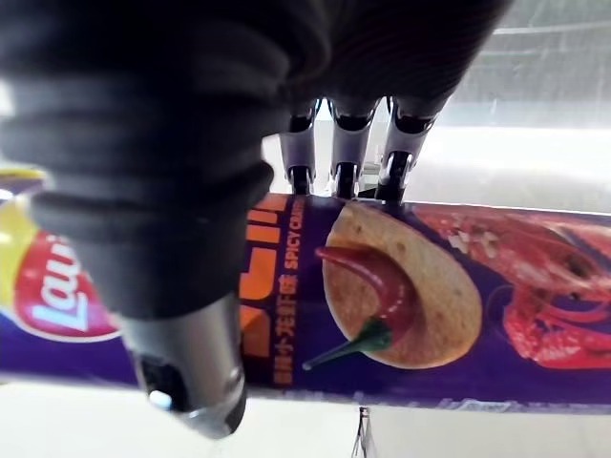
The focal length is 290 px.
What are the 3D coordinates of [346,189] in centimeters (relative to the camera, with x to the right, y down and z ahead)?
(2.4, -2.5, 14.5)

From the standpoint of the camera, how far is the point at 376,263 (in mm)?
94

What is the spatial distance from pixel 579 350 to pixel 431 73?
0.09 m

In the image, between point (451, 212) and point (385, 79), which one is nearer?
point (385, 79)

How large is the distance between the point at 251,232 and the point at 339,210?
0.106 feet

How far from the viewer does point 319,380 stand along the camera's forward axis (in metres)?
0.09

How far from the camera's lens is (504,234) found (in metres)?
0.10

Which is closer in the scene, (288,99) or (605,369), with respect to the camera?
(288,99)

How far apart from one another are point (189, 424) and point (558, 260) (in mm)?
124

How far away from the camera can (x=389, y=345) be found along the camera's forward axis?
0.09 metres

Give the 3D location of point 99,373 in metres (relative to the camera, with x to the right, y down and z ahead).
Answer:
(-0.059, 0.040, 0.087)

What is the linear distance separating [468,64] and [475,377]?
0.284 ft

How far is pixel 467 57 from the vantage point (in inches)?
2.57

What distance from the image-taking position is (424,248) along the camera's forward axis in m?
0.10

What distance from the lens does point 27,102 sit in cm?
4.1

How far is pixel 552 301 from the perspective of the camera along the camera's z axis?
0.09m

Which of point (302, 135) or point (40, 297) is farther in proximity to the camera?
point (302, 135)
